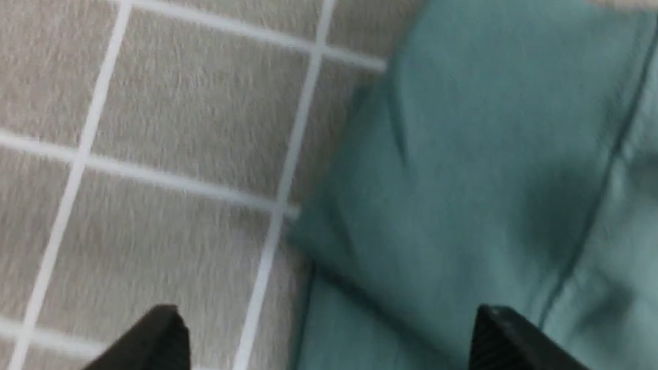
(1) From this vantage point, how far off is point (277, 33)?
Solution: 0.163 m.
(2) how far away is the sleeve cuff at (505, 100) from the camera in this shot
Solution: 0.158 m.
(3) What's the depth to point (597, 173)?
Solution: 0.156 m.
